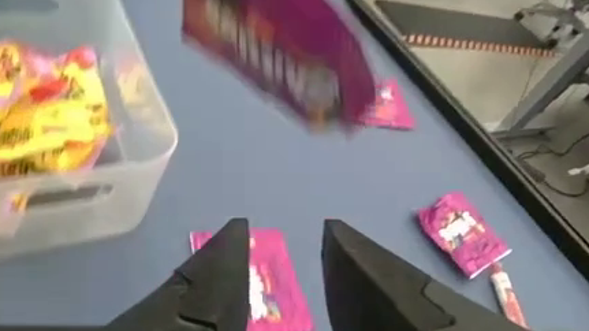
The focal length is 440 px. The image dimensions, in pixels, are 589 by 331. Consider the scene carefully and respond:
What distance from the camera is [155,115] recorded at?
28.5 cm

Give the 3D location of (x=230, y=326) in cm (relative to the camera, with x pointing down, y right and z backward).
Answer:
(2.5, -1.0, -6.8)

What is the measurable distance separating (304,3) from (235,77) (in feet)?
1.11

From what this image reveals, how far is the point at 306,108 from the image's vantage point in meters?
0.15

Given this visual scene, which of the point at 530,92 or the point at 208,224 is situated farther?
the point at 530,92

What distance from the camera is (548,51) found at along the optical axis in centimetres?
346.3

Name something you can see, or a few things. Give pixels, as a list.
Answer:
- clear bin (33, 127)

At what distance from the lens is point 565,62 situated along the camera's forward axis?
219.4cm

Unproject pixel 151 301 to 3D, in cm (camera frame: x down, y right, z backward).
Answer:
(2.0, -2.1, -6.3)

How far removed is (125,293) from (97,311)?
1.9 cm

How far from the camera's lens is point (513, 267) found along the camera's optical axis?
0.42m

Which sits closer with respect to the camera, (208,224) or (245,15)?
(245,15)

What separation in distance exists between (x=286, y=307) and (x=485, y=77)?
281.8cm

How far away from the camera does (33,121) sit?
0.28 metres

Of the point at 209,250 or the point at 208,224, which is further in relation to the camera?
the point at 208,224

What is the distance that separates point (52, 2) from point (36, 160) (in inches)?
6.27

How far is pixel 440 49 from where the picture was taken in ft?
9.31

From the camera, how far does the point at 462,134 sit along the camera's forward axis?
536 mm
